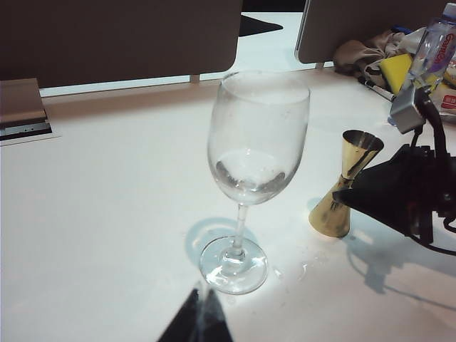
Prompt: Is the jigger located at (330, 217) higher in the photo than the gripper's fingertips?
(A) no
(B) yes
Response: B

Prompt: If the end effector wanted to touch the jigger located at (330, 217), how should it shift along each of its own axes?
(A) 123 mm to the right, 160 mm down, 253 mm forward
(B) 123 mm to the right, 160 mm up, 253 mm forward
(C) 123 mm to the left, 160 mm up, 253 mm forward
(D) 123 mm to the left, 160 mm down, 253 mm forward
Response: A

